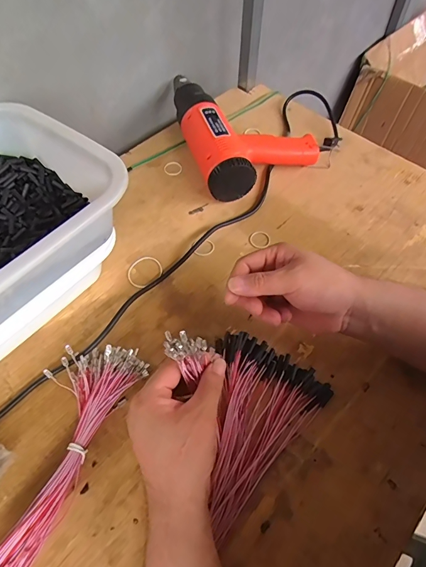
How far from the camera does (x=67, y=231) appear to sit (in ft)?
1.114

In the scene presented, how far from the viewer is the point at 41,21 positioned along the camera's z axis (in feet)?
1.546

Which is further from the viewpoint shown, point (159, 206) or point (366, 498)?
point (159, 206)

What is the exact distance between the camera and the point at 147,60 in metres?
0.620

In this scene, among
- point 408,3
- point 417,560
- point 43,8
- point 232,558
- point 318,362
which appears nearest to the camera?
point 232,558

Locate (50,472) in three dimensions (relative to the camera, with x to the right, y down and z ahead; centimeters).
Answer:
(-16.1, 18.8, 36.0)

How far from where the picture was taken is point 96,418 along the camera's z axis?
37.3 centimetres

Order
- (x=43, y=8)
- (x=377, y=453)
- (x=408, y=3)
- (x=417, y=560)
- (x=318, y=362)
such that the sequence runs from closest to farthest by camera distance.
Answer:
(x=377, y=453) < (x=318, y=362) < (x=43, y=8) < (x=417, y=560) < (x=408, y=3)

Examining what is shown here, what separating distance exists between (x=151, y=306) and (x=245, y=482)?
0.725 feet

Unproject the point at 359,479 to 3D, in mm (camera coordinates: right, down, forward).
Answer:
(144, 193, 357)

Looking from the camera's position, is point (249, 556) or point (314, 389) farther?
point (314, 389)

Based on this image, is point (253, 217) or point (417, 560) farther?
point (417, 560)

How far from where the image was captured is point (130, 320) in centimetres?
43.9

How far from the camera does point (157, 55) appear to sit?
2.053 feet

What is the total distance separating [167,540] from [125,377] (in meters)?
0.168

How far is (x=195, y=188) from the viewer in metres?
0.560

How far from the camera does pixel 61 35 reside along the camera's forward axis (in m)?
0.501

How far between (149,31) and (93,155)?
36.2 centimetres

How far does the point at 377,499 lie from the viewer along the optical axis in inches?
13.71

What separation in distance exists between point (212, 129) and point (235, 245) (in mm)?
176

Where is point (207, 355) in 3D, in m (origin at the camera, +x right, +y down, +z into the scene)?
(-0.005, 0.070, 0.349)

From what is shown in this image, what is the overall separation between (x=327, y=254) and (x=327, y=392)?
0.191 meters

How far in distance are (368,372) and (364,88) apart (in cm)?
116.1
